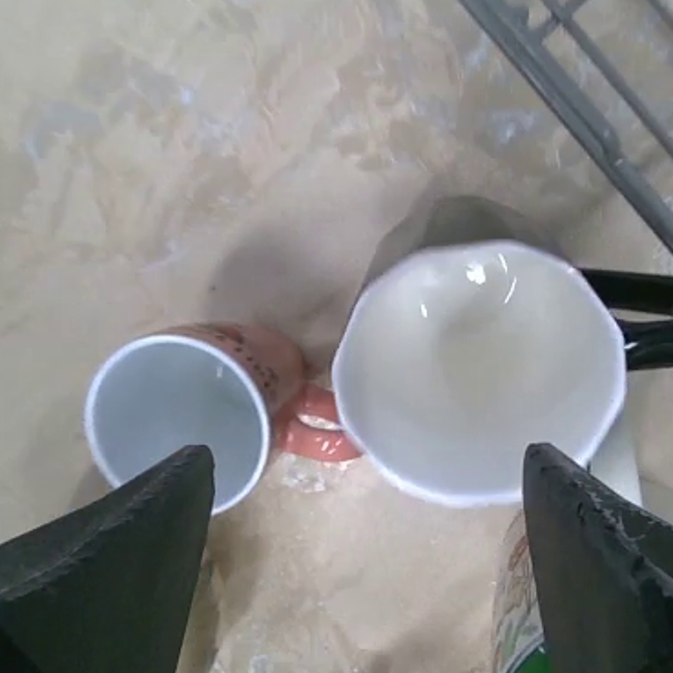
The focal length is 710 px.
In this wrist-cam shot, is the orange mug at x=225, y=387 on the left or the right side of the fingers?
left
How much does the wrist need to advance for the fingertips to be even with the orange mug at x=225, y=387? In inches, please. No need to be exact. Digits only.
3
